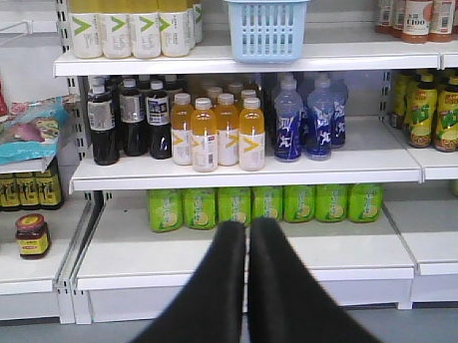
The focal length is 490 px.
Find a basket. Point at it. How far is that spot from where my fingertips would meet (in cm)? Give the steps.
Where the fingertips would meet: pixel (248, 253), depth ~ 12.0 cm
Basket: pixel (267, 16), depth ~ 104.1 cm
Ahead = object depth - fingertip depth = 104.1 - 12.0 = 92.1 cm
Right of the fingertips ~ 4.4 cm
Down from the fingertips ~ -27.5 cm
Distance = sqrt(ahead**2 + right**2 + down**2) = sqrt(92.1**2 + 4.4**2 + (-27.5)**2) = 96.2 cm
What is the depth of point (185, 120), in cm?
123.1
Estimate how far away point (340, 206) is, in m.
1.470
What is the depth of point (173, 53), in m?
1.126
